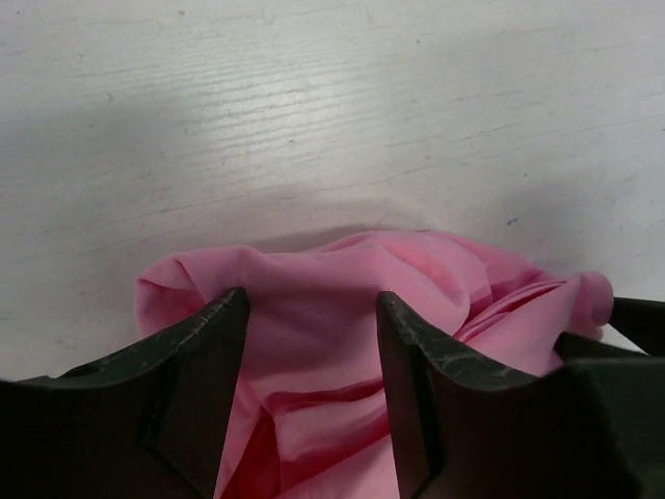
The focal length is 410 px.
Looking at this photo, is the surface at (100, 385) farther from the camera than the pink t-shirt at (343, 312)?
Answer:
no
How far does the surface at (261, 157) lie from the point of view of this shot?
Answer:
181 mm
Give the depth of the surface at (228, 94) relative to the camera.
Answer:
170 mm
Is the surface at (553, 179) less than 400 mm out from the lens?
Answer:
yes
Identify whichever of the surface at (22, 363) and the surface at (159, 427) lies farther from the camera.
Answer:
the surface at (22, 363)
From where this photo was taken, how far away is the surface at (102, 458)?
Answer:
61 mm
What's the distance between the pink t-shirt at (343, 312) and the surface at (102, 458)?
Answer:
109 mm
